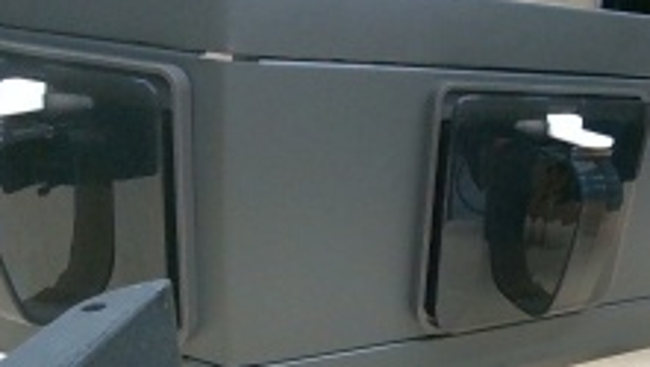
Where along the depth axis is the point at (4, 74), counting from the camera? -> 20.8 cm.
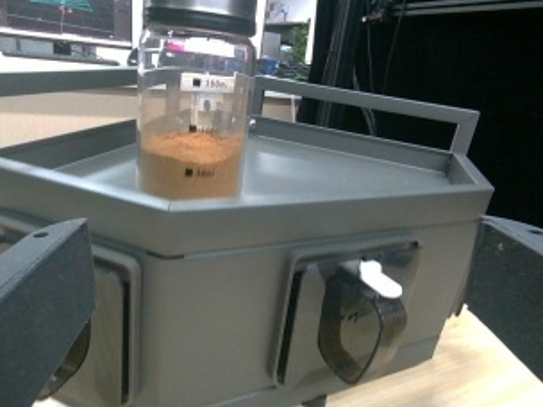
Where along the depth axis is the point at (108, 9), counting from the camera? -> 195.9 cm.
